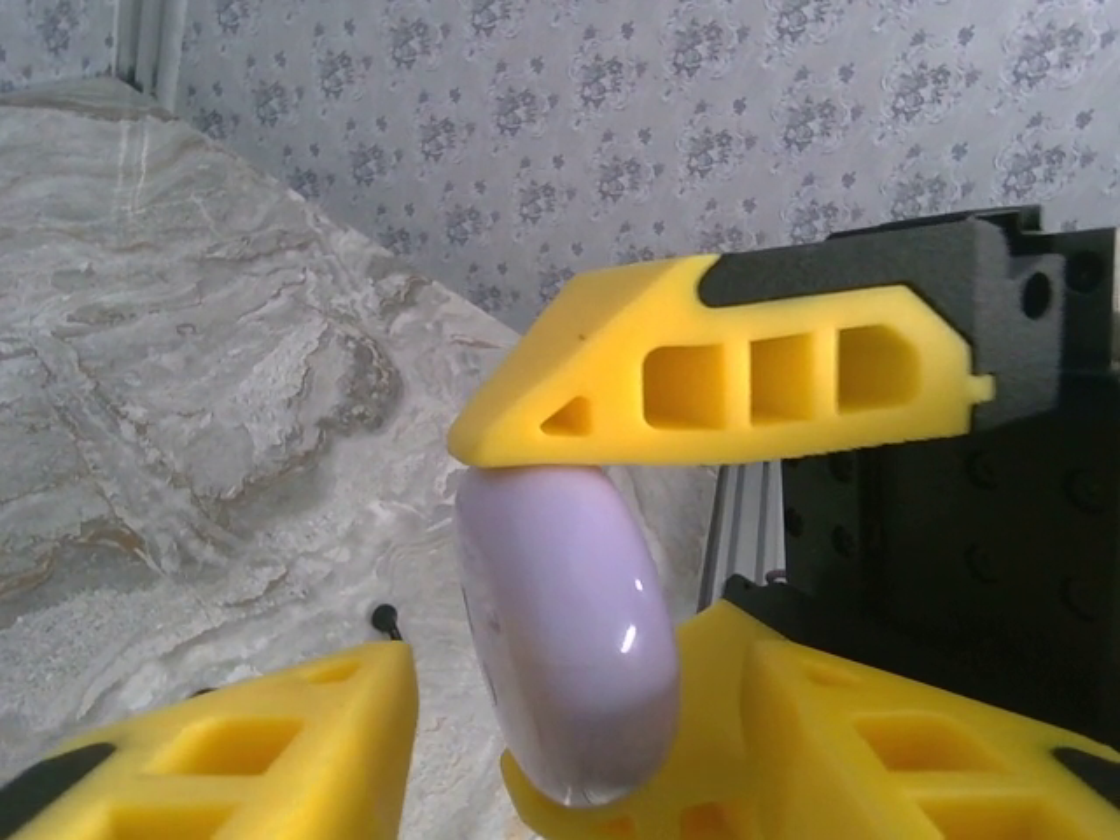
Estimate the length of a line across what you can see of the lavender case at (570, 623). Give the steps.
Actual size ≈ 4.1 cm
Opposite edges: (534, 467), (613, 801)
Size in the image = sqrt((613 - 534)^2 + (801 - 467)^2) = 343 px
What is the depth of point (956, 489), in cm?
11.2
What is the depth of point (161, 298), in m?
0.498
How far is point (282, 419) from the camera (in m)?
0.477
